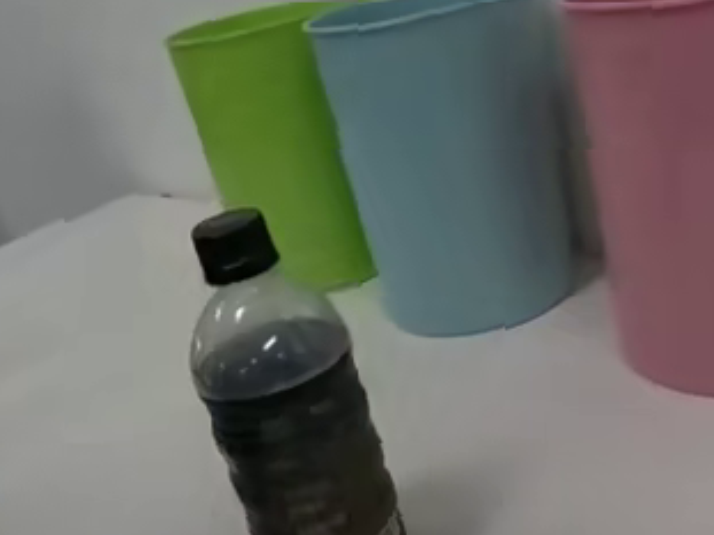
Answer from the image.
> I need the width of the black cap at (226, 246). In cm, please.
2.8 centimeters
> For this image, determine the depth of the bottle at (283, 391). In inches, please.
14.2 inches
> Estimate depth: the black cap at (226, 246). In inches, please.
13.9 inches
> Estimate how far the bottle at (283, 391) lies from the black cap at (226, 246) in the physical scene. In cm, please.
6.2 centimeters
